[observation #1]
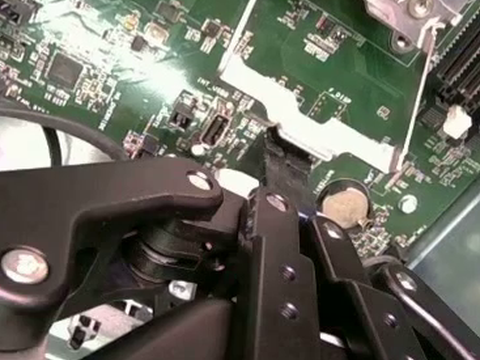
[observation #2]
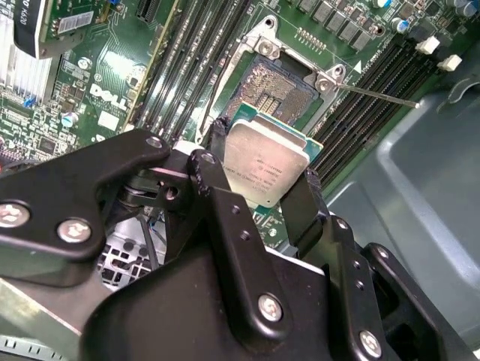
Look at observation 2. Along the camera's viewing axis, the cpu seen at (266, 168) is 14.8 cm out.
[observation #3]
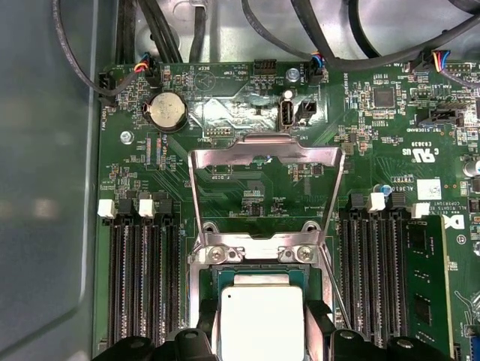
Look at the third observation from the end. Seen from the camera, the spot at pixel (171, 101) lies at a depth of 20.0 cm.
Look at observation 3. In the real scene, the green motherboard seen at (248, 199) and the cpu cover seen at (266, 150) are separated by 5.3 cm, point to point.
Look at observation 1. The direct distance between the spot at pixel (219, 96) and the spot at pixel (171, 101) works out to 1.8 cm.
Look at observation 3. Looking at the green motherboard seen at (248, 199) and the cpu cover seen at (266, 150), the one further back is the green motherboard.
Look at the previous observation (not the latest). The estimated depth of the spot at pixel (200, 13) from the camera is 17.8 cm.
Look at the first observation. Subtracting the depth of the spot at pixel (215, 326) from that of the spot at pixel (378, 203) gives 13.8 cm.
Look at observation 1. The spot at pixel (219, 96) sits 19.8 cm from the camera.
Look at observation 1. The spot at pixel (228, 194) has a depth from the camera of 13.1 cm.
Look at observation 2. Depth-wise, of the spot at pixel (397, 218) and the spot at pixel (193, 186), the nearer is the spot at pixel (193, 186).
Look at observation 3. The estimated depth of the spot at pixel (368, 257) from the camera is 15.7 cm.
